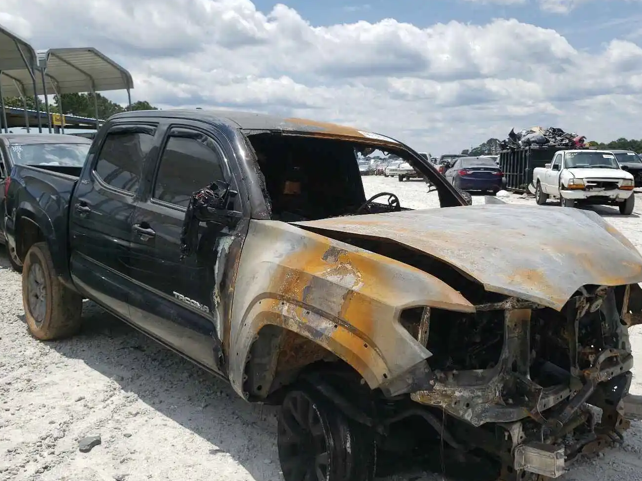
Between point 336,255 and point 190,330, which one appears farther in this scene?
point 190,330

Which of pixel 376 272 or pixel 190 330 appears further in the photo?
pixel 190 330

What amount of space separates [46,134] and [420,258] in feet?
26.1

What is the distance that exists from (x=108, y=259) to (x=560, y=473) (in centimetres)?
319

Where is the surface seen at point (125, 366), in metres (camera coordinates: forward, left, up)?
(4.85, 1.52, -0.98)

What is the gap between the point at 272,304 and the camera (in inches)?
112

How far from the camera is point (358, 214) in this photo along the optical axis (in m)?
3.98

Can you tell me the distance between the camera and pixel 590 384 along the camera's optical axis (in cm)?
280

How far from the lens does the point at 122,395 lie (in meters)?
4.32

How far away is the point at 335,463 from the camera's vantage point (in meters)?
2.75

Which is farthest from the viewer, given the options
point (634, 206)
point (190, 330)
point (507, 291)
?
point (634, 206)

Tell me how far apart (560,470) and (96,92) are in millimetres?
25328

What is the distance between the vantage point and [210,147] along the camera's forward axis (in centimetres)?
360

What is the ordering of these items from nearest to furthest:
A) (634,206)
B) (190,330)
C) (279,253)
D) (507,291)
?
(507,291)
(279,253)
(190,330)
(634,206)

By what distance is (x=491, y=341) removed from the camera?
2727mm

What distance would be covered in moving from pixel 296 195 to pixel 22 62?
18965 millimetres

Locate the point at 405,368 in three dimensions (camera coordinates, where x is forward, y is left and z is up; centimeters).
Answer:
(234, -32, -49)

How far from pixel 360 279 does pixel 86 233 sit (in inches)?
110

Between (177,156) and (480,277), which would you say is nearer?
(480,277)

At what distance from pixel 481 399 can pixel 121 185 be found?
294cm

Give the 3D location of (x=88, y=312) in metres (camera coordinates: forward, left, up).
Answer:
(6.22, 2.31, -0.72)

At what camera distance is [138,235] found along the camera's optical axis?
3.95 meters

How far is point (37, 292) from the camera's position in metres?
5.43
